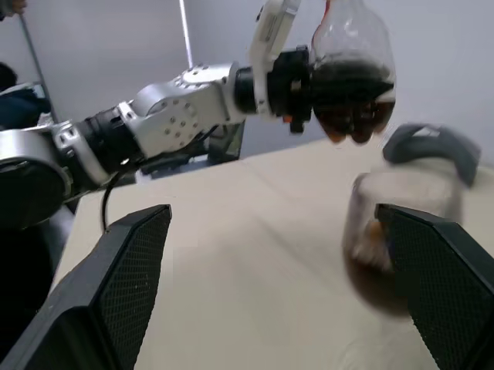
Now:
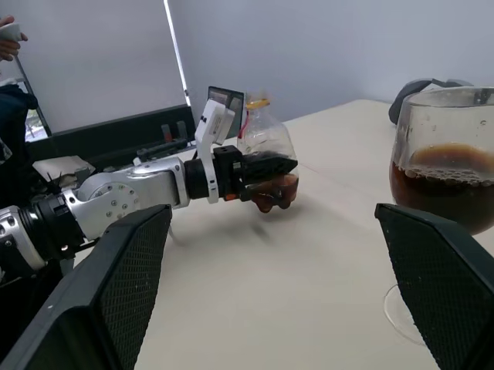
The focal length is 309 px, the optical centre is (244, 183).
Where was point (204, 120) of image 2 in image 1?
moved
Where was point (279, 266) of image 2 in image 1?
[251, 305]
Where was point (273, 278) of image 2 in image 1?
[243, 318]
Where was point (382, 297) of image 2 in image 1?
[344, 350]
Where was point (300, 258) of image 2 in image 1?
[273, 298]
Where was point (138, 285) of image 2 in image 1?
on the gripper
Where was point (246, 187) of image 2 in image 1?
moved
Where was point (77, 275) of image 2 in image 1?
on the gripper
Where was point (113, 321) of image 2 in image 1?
on the gripper
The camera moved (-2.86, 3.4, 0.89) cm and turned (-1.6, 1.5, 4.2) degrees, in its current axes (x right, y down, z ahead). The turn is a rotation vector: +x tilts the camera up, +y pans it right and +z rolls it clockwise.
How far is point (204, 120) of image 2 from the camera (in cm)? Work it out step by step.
Same point in image 1: it moved, so can't triangulate
Depth by eye: about 33.9 cm
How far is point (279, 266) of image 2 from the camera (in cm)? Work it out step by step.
Same point in image 1: (251, 305)
Lens distortion: small
Without the rotation = (251, 305) rotated by (1.6, -1.5, -4.2) degrees = (251, 295)
Parallax in y = 295 - 266 = 29 px
Pixels from centre = 295 - 183 = 112 px
Depth = (focal length * move down - pixels from centre * move ahead) / parallax = (309 * 3.4 - 112 * 0.89) / 29 = (1050.6 - 99.68) / 29 = 950.92 / 29 = 32.8 cm
